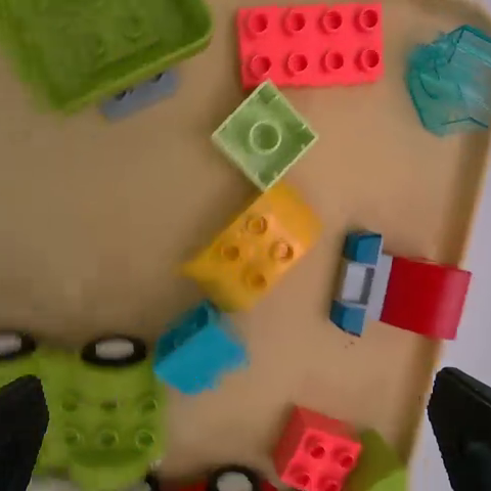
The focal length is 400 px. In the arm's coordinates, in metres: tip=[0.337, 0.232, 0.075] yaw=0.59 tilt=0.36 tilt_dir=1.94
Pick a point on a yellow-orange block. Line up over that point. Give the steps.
Yellow-orange block: at (254, 249)
Going straight down, the gripper lands at: (222, 305)
Offset right in the image ≈ 0.014 m
Offset up in the image ≈ 0.026 m
Image right, in the arm's axes = (cos(yaw), sin(yaw)) = (cos(0.59), sin(0.59)) = (0.831, 0.556)
Image up, in the arm's axes = (-sin(yaw), cos(yaw)) = (-0.556, 0.831)
Move = offset right · image right + offset up · image up = 0.014 · (0.831, 0.556) + 0.026 · (-0.556, 0.831) = (-0.003, 0.029) m
Target = tip + move = (0.337, 0.232) + (-0.003, 0.029) = (0.334, 0.261) m
Distance to move = √((-0.003)² + 0.029²) = 0.029 m
Already lined up (within 0.02 m)? 0.029 ≥ 0.02, so no
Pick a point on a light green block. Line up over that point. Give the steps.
Light green block: at (266, 135)
Going straight down, the gripper lands at: (222, 305)
Offset right in the image ≈ 0.018 m
Offset up in the image ≈ 0.073 m
Image right, in the arm's axes = (cos(yaw), sin(yaw)) = (cos(0.59), sin(0.59)) = (0.831, 0.556)
Image up, in the arm's axes = (-sin(yaw), cos(yaw)) = (-0.556, 0.831)
Move = offset right · image right + offset up · image up = 0.018 · (0.831, 0.556) + 0.073 · (-0.556, 0.831) = (-0.026, 0.071) m
Target = tip + move = (0.337, 0.232) + (-0.026, 0.071) = (0.311, 0.303) m
Distance to move = √((-0.026)² + 0.071²) = 0.076 m
Already lined up (within 0.02 m)? 0.076 ≥ 0.02, so no
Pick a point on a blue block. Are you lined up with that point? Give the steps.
Blue block: at (197, 351)
Going straight down, the gripper lands at: (222, 305)
Offset right in the image ≈ -0.012 m
Offset up in the image ≈ -0.017 m
Image right, in the arm's axes = (cos(yaw), sin(yaw)) = (cos(0.59), sin(0.59)) = (0.831, 0.556)
Image up, in the arm's axes = (-sin(yaw), cos(yaw)) = (-0.556, 0.831)
Move = offset right · image right + offset up · image up = -0.012 · (0.831, 0.556) + (-0.017) · (-0.556, 0.831) = (-0.001, -0.021) m
Target = tip + move = (0.337, 0.232) + (-0.001, -0.021) = (0.336, 0.211) m
Distance to move = √((-0.001)² + (-0.021)²) = 0.021 m
Lined up (within 0.02 m)? 0.021 ≥ 0.02, so no
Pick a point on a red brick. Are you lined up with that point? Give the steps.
Red brick: at (311, 43)
Going straight down, the gripper lands at: (222, 305)
Offset right in the image ≈ 0.039 m
Offset up in the image ≈ 0.114 m
Image right, in the arm's axes = (cos(yaw), sin(yaw)) = (cos(0.59), sin(0.59)) = (0.831, 0.556)
Image up, in the arm's axes = (-sin(yaw), cos(yaw)) = (-0.556, 0.831)
Move = offset right · image right + offset up · image up = 0.039 · (0.831, 0.556) + 0.114 · (-0.556, 0.831) = (-0.031, 0.116) m
Target = tip + move = (0.337, 0.232) + (-0.031, 0.116) = (0.306, 0.348) m
Distance to move = √((-0.031)² + 0.116²) = 0.120 m
Lined up (within 0.02 m)? 0.120 ≥ 0.02, so no
